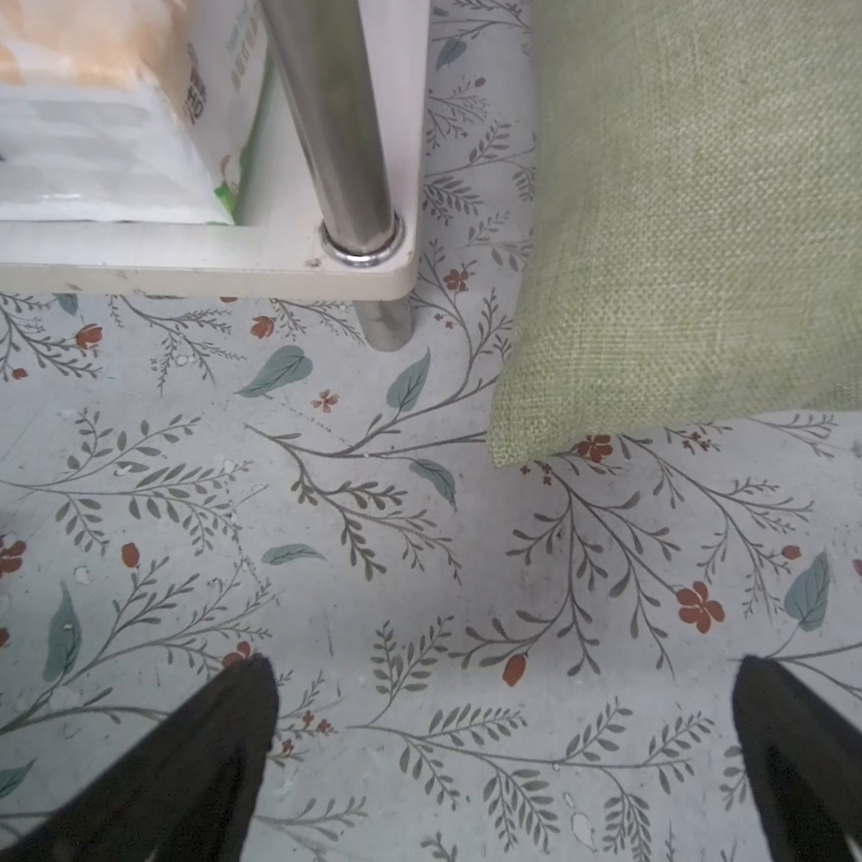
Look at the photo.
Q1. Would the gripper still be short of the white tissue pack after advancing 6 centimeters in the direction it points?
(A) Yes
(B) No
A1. A

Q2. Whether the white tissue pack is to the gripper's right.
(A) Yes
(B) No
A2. B

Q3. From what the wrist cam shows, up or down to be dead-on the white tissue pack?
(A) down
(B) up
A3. B

